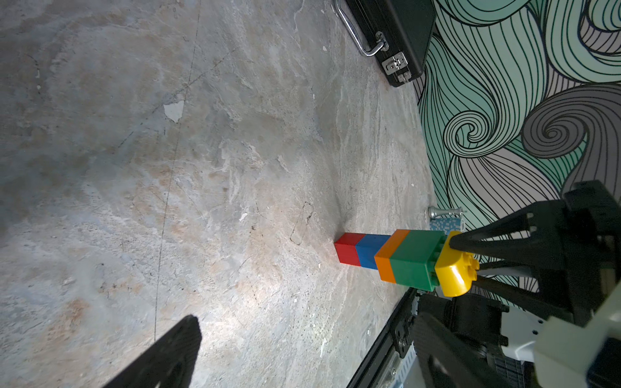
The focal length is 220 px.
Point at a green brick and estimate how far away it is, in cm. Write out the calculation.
Pixel: (415, 256)
Edge pixels: (411, 286), (421, 230)
Size in pixels = √((421 − 411)² + (286 − 230)²) = 57 px
Physical size ≈ 6.6 cm
Depth = focal length × physical size ÷ size in pixels = 220 × 6.6 ÷ 57 = 25.5 cm
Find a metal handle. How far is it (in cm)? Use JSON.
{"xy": [382, 45], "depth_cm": 39.8}
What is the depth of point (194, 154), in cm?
21.0
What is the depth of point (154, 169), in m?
0.188
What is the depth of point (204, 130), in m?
0.217
